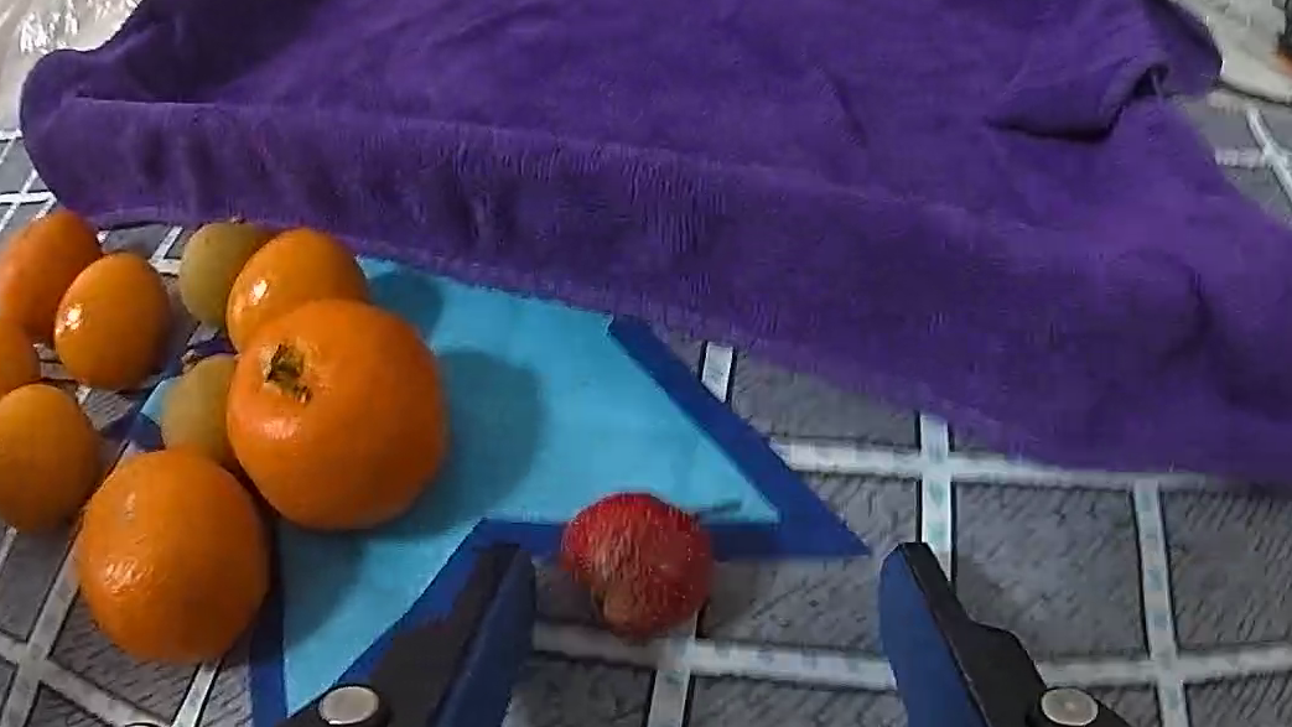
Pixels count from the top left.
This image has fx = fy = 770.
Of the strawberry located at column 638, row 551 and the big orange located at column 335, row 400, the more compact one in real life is the strawberry.
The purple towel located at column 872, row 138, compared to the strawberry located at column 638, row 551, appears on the right side in the image.
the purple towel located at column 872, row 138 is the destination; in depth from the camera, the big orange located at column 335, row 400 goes farther
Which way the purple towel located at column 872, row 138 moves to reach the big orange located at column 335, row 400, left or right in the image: left.
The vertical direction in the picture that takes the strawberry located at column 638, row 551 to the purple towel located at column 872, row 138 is up.
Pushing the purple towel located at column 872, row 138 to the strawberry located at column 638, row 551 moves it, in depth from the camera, closer
